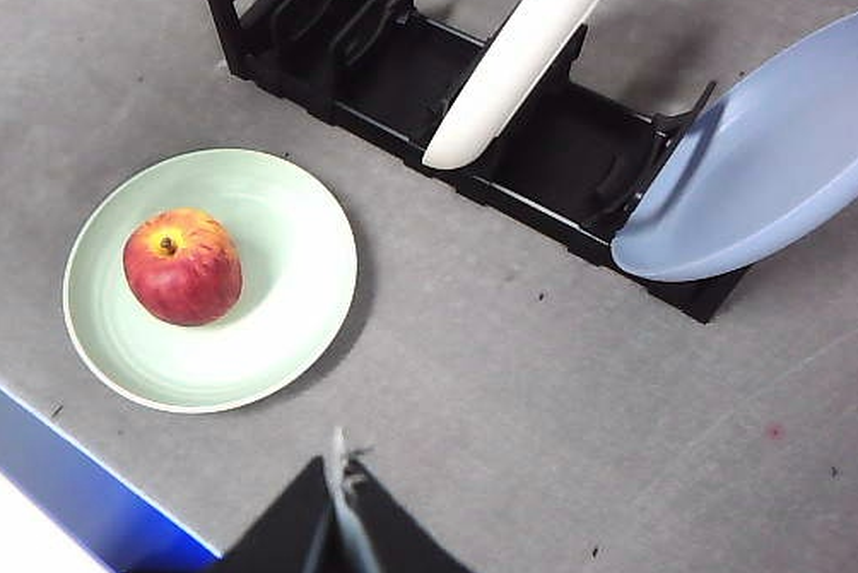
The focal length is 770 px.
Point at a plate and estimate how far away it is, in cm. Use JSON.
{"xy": [274, 289], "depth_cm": 53.0}
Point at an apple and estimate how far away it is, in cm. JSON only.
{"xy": [182, 264], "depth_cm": 47.0}
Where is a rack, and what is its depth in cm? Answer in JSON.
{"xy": [339, 41], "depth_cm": 52.5}
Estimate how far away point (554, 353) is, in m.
0.497
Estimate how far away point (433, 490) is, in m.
0.468
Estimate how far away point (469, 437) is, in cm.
47.9
